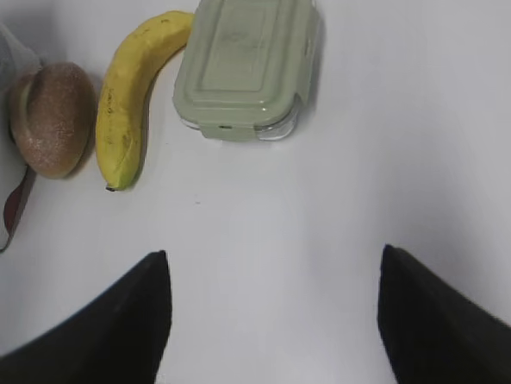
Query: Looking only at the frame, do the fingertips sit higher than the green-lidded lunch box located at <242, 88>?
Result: no
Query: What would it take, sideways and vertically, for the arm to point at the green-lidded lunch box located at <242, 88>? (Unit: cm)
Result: 2.0 to the left and 1.1 up
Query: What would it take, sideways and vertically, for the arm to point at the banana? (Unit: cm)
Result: 11.5 to the left and 2.7 up
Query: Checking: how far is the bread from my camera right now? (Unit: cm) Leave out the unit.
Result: 36.5
